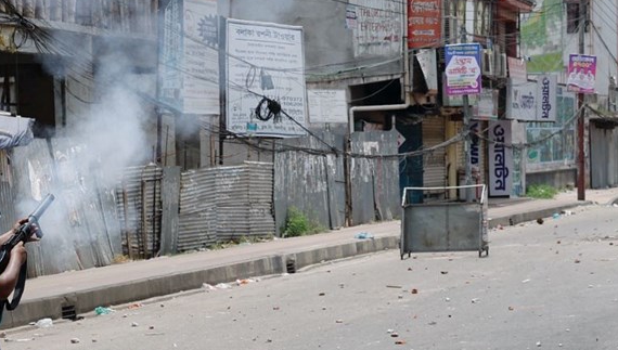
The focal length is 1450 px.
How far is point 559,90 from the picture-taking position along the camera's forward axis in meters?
63.8

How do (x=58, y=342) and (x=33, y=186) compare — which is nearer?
(x=58, y=342)

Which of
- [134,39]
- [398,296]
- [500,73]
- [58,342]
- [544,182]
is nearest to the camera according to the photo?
[58,342]

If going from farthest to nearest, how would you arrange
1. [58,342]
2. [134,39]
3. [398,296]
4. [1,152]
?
[134,39] → [1,152] → [398,296] → [58,342]

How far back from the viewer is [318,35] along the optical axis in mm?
43307

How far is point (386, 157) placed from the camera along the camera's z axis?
39430 millimetres

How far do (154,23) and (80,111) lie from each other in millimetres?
2719

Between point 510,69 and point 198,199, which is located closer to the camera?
point 198,199

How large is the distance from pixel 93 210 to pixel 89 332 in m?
8.59

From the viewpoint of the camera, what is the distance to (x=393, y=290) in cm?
1908

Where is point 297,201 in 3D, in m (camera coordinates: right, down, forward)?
(-0.26, 0.60, 33.34)

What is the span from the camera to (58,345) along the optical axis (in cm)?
1525

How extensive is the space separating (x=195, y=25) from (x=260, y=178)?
3.81 m

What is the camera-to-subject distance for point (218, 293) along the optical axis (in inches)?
838

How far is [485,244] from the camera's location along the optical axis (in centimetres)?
2456

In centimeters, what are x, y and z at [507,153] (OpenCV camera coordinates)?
(724, -79, 5241)

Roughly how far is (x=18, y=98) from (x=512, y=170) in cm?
2902

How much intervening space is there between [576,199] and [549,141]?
28.4 ft

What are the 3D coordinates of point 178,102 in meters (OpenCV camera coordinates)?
(-2.62, -1.46, 29.14)

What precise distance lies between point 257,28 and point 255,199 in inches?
166

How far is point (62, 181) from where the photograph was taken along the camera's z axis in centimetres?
2395

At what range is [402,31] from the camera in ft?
141

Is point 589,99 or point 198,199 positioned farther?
point 589,99
